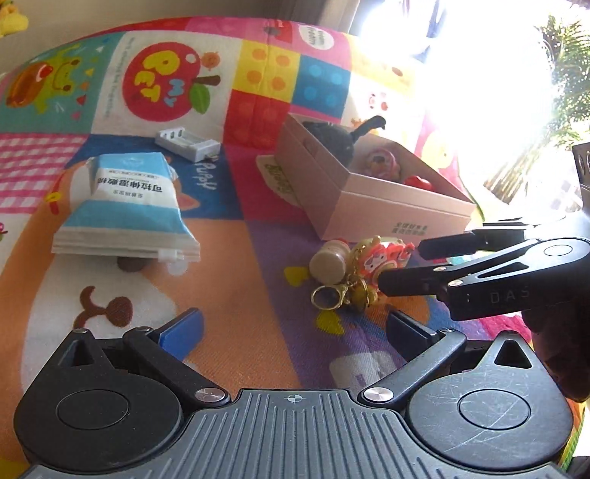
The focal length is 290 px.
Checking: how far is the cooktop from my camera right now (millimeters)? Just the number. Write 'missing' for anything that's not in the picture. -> missing
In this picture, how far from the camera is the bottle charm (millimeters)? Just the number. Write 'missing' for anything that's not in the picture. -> 198
